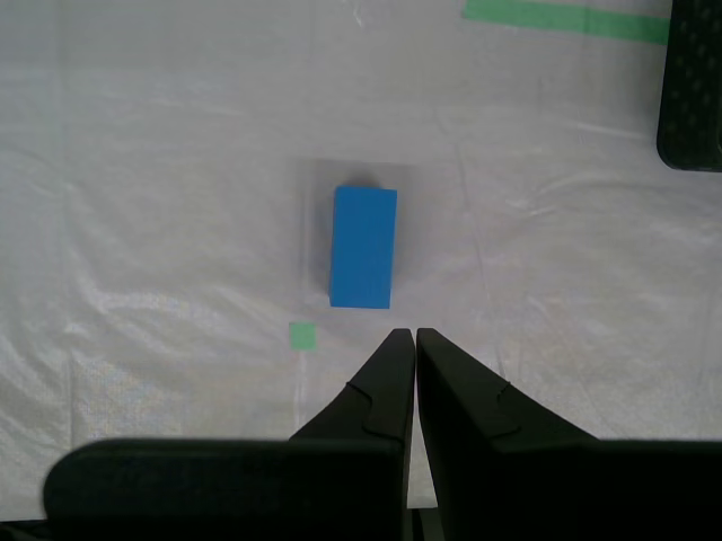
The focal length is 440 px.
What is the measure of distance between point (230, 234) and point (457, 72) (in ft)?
0.661

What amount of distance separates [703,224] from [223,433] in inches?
16.35

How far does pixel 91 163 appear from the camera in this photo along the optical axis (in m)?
0.301

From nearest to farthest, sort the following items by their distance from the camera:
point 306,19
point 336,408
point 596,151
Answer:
point 336,408, point 306,19, point 596,151

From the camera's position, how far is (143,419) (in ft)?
1.071

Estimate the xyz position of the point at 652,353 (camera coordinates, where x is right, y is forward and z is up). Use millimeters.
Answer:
(235, 364, -66)

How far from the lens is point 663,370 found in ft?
1.203

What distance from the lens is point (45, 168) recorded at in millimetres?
299

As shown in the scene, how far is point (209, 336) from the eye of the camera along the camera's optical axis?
32.4 cm

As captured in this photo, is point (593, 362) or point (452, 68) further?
point (593, 362)

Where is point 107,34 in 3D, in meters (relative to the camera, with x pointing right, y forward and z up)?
(-0.175, 0.293, 0.161)

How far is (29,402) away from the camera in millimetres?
316

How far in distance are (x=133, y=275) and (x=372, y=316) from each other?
17.5cm

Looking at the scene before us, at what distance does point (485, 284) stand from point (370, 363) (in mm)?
274

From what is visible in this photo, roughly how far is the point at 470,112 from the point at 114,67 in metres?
0.249

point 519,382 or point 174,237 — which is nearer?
point 174,237

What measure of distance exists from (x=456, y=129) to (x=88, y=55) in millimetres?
257

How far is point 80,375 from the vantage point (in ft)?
1.042

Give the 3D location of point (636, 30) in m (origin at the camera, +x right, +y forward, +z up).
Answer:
(0.201, 0.329, 0.183)

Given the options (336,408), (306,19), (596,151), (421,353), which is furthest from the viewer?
(596,151)

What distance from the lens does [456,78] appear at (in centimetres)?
31.9

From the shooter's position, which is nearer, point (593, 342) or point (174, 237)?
point (174, 237)

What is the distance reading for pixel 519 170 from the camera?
333 millimetres
